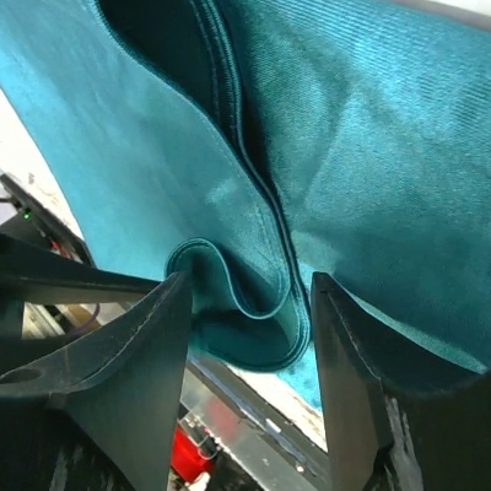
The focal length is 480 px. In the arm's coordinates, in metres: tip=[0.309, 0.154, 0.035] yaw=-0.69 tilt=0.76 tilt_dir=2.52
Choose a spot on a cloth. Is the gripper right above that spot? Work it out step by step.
Cloth: pixel (248, 128)
Spot straight below the gripper: (290, 246)
Gap right in the image: about -0.017 m
Gap up in the image: about 0.041 m
Image right, in the arm's axes = (cos(yaw), sin(yaw)) = (cos(-0.69), sin(-0.69)) = (0.771, -0.637)
Image up, in the arm's axes = (-sin(yaw), cos(yaw)) = (0.637, 0.771)
Move = gap right * image right + gap up * image up = -0.017 * (0.771, -0.637) + 0.041 * (0.637, 0.771) = (0.013, 0.042) m
Goal = tip + move = (0.309, 0.154) + (0.013, 0.042) = (0.322, 0.196) m
Distance to move = sqrt(0.013^2 + 0.042^2) = 0.044 m
Lined up (within 0.02 m)? 0.044 >= 0.02, so no
